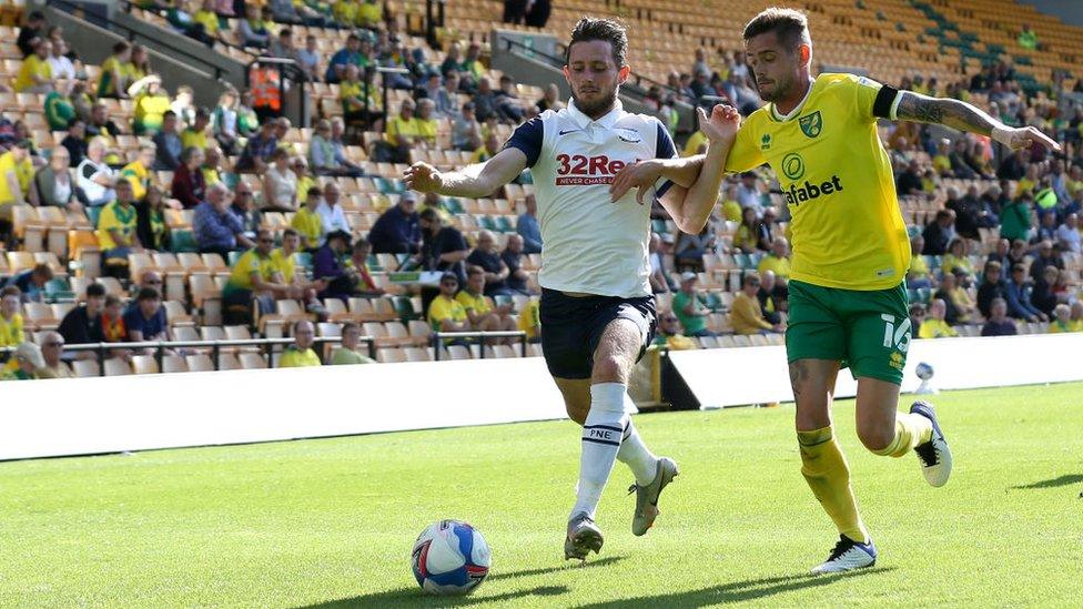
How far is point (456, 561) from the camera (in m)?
6.492
